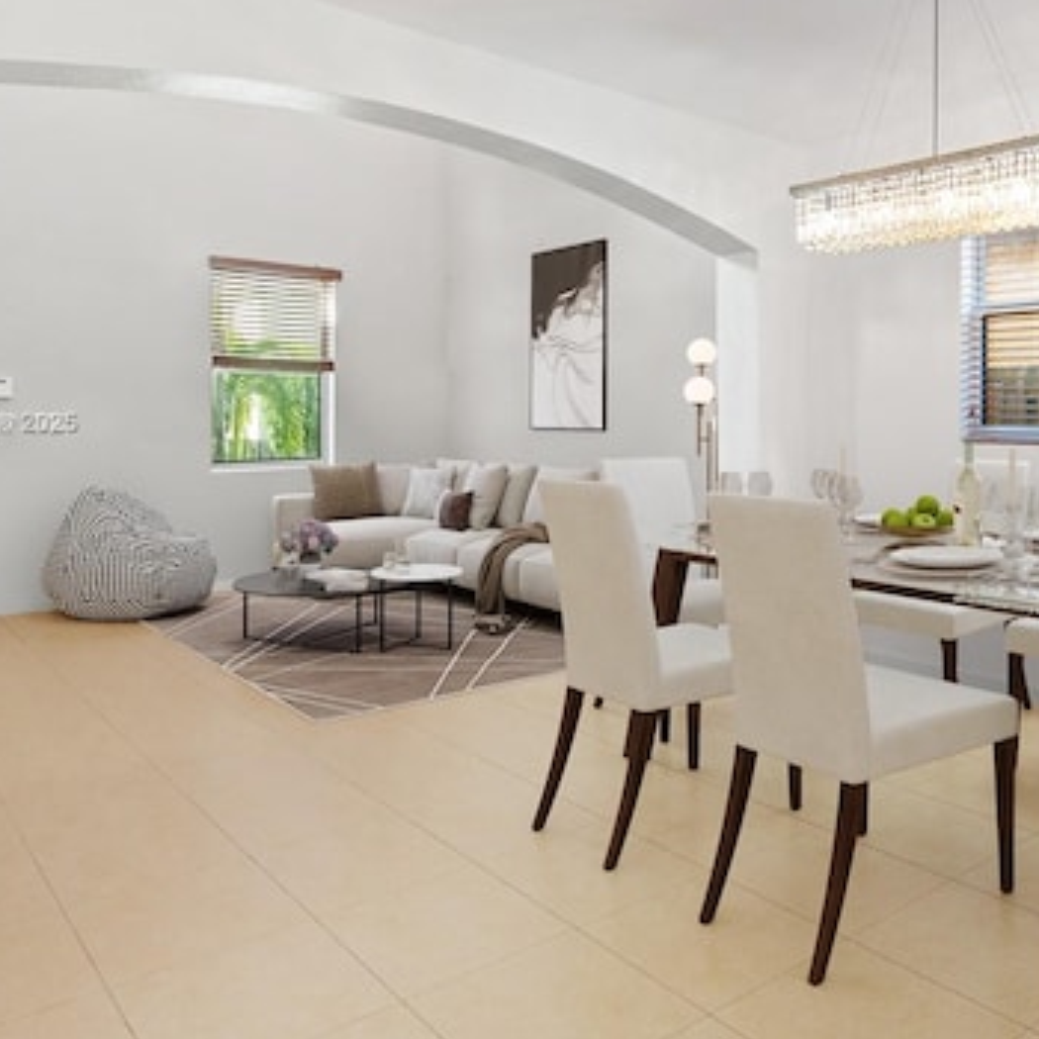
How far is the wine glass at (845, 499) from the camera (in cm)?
330.3
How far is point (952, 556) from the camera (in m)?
2.727
